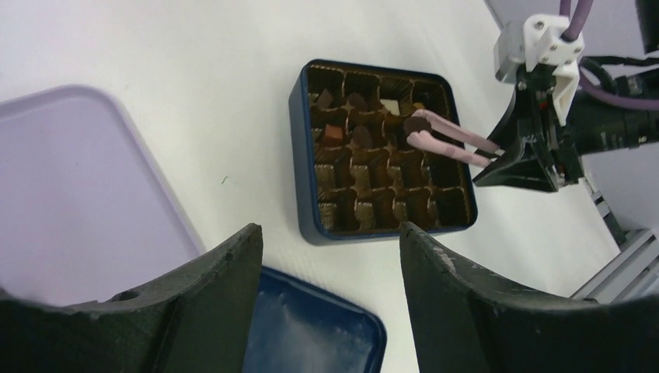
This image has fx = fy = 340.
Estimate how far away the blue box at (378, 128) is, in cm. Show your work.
True size ~ 18.4 cm
Edges: (373, 66), (389, 236)
Apparent size = sqrt((389 - 373)**2 + (236 - 66)**2) = 171 px
Depth = focal length * true size / apparent size = 340 * 18.4 / 171 = 36.6 cm
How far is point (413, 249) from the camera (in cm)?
12.3
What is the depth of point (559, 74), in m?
0.226
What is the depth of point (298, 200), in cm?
34.3
